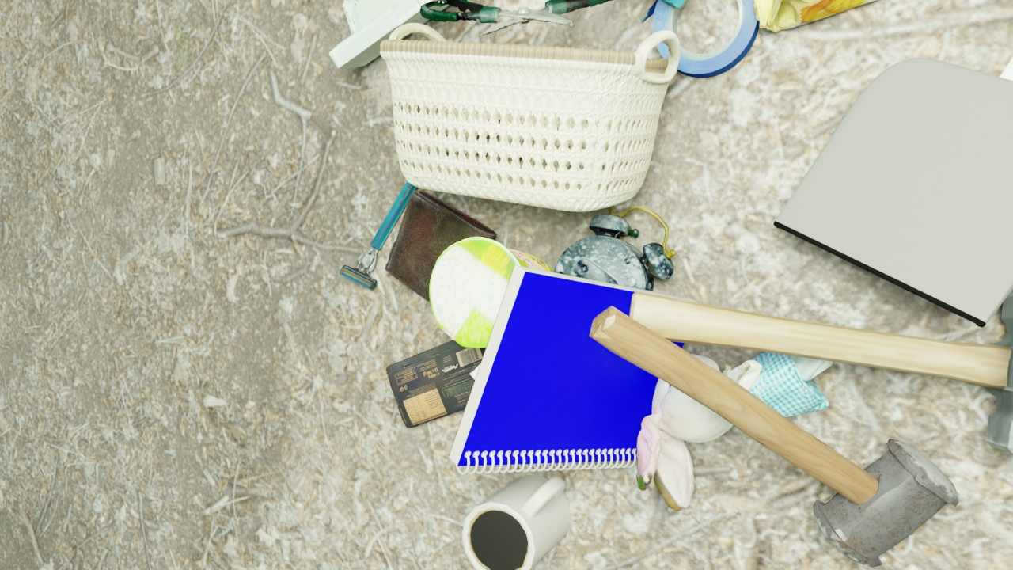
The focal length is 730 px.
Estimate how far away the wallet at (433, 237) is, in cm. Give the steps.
Edges: (457, 210), (410, 289)
Physical size ≈ 9.7 cm
Size in pixels = √((457 - 410)² + (289 - 210)²) = 92 px
Depth = focal length × physical size / size in pixels = 730 × 9.7 / 92 = 77.0 cm
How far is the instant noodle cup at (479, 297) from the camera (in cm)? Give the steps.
Edges: (536, 256), (460, 345)
Physical size ≈ 11.1 cm
Size in pixels = √((536 - 460)² + (345 - 256)²) = 117 px
Depth = focal length × physical size / size in pixels = 730 × 11.1 / 117 = 69.3 cm
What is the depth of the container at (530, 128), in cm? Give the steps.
Edges: (381, 57), (677, 68)
Physical size ≈ 25.9 cm
Size in pixels = √((677 - 381)² + (68 - 57)²) = 296 px
Depth = focal length × physical size / size in pixels = 730 × 25.9 / 296 = 63.9 cm
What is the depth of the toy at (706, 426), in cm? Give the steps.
Edges: (640, 489), (820, 360)
Physical size ≈ 18.7 cm
Size in pixels = √((820 - 640)² + (489 - 360)²) = 221 px
Depth = focal length × physical size / size in pixels = 730 × 18.7 / 221 = 61.8 cm
